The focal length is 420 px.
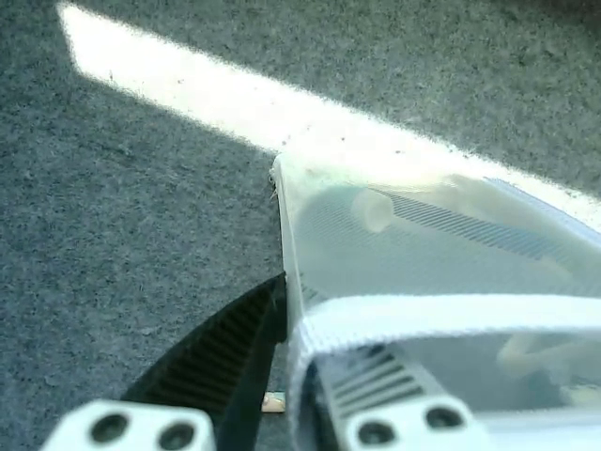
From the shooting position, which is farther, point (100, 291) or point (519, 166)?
point (519, 166)

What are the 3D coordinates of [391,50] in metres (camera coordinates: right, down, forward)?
(0.073, -0.139, 0.341)

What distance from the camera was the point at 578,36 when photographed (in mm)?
356

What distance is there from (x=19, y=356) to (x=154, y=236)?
0.13 metres

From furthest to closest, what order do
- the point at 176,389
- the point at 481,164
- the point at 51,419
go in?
the point at 481,164, the point at 51,419, the point at 176,389

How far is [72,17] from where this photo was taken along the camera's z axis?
0.32m

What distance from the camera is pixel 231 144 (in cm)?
33.3

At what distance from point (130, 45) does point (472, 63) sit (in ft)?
0.89

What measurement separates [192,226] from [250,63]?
5.31 inches

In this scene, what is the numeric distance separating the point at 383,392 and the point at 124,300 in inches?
10.77

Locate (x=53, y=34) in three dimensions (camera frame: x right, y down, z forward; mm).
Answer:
(-185, -141, 317)

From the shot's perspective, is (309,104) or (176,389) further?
(309,104)

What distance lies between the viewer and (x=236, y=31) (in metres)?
0.33

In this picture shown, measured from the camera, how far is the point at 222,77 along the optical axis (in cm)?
33.3

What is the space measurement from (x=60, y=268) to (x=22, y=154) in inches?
3.47

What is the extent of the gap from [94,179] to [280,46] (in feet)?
0.57

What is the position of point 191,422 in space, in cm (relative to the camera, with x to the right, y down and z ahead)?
(-1.9, 3.5, 7.4)

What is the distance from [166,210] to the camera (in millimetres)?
324

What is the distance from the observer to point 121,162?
0.32m

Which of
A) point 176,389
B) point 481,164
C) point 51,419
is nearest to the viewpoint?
point 176,389

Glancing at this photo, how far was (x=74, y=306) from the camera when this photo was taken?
0.31 metres

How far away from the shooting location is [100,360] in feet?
1.01
